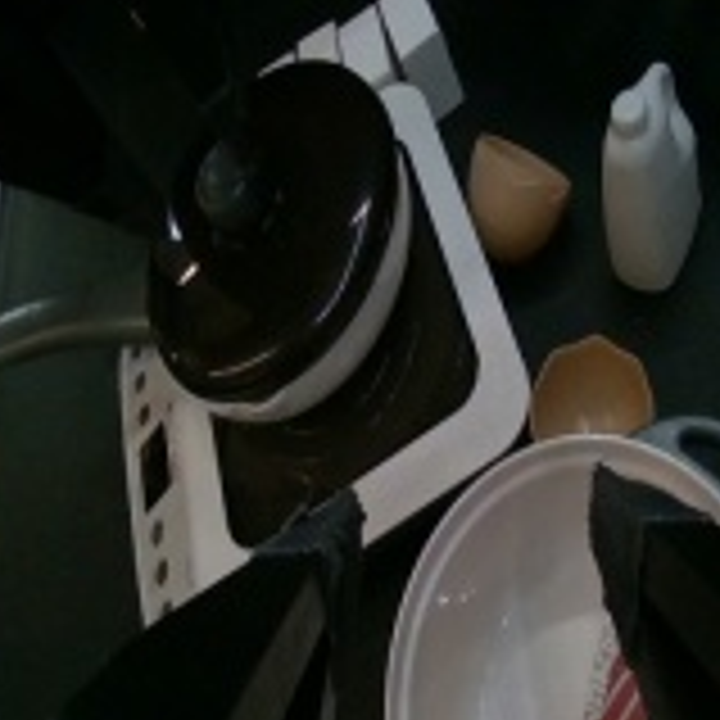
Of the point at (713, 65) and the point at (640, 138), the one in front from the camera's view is the point at (640, 138).
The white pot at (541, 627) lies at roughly 9.6 inches from the camera.
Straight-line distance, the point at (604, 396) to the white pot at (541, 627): 2.6 inches.
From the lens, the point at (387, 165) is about 10.7 inches away.
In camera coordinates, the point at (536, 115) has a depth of 13.5 inches.
